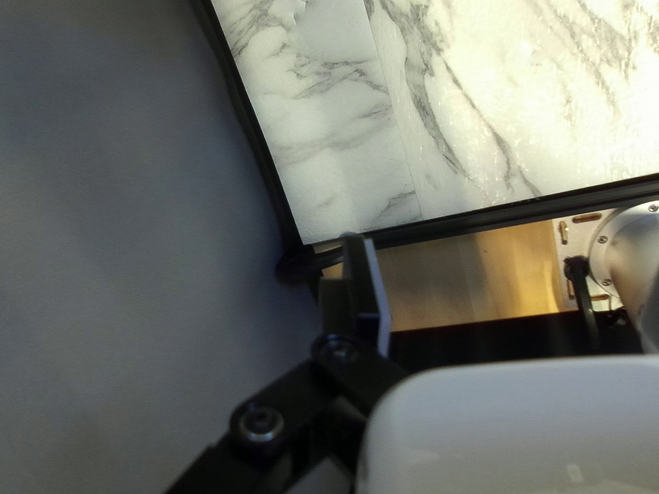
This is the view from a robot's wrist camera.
How long would a straight line from the point at (370, 180) to the point at (152, 260) be? Report lengths in m.
=> Around 0.277 metres
Camera distance of the point at (370, 180)? Report lengths in m.
=> Around 0.588 metres
What depth would a depth sensor at the camera report for the point at (178, 208)? Report lengths in m.
=> Around 0.465 metres
Which of the two, the point at (152, 260) or the point at (366, 307), is further from the camera?
=> The point at (152, 260)
